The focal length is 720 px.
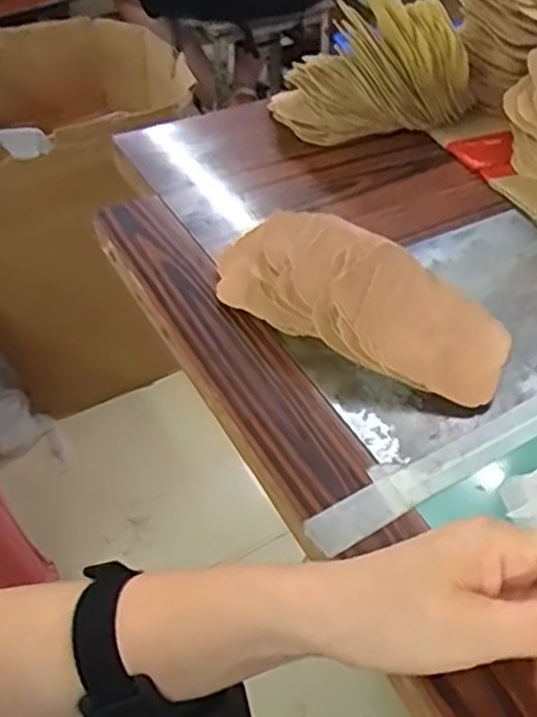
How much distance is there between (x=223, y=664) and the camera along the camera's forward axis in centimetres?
31.9

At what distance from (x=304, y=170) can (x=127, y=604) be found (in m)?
0.405

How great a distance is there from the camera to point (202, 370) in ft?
1.479

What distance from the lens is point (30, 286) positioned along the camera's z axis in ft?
4.000

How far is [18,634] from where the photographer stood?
33.7cm

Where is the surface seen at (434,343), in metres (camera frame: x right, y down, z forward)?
(0.104, -0.009, 0.437)

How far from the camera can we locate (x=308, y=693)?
1.026 meters

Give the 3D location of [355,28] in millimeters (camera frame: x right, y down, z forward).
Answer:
(73, -270, 594)

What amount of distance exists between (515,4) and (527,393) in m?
0.359

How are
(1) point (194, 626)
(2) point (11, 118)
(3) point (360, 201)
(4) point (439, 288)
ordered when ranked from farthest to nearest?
(2) point (11, 118), (3) point (360, 201), (4) point (439, 288), (1) point (194, 626)

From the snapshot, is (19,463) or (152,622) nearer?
(152,622)

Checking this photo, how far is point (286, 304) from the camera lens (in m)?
0.459

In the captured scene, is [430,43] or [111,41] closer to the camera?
[430,43]

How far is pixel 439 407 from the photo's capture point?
421 millimetres

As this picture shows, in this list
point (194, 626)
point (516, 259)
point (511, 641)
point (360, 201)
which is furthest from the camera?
point (360, 201)

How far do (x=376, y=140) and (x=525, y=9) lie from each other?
16.0 cm

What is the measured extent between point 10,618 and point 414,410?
241 mm

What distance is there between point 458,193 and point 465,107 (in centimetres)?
10.6

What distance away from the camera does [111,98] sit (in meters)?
1.449

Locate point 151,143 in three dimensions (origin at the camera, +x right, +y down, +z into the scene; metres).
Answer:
(-0.097, -0.181, 0.622)

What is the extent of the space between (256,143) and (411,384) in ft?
1.050

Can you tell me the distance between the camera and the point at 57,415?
139.0cm

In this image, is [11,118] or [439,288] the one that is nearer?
[439,288]
